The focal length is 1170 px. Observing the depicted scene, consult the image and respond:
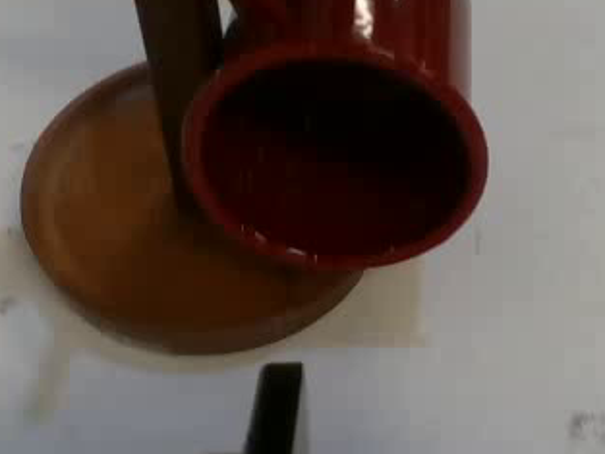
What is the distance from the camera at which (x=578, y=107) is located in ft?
1.66

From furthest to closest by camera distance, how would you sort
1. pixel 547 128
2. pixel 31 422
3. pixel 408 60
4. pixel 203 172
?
pixel 547 128, pixel 31 422, pixel 203 172, pixel 408 60

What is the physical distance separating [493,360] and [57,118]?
20.5 centimetres

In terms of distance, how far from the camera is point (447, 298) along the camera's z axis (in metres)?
0.45

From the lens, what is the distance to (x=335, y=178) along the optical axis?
43.8 cm

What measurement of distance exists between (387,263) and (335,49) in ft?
0.31

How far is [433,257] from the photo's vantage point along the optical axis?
0.46m

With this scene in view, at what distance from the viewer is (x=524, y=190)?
0.48m

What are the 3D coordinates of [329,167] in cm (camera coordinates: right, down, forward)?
(1.0, -2.3, 44.1)

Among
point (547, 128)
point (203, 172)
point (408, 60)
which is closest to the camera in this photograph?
point (408, 60)

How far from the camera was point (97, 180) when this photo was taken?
0.47 m

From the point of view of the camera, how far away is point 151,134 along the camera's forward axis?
1.591 feet

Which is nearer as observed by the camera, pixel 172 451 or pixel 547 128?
pixel 172 451

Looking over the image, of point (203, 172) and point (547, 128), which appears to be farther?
point (547, 128)

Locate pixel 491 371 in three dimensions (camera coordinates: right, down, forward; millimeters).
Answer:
(69, 53, 427)

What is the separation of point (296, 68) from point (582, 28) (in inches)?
6.26

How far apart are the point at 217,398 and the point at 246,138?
0.10 metres

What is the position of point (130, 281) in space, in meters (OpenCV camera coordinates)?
(-0.064, 0.020, 0.442)

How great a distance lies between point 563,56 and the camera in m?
0.53

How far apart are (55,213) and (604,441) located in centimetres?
22.4

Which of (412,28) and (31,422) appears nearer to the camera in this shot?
(412,28)

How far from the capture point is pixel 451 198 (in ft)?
1.29

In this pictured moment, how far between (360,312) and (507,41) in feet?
0.54
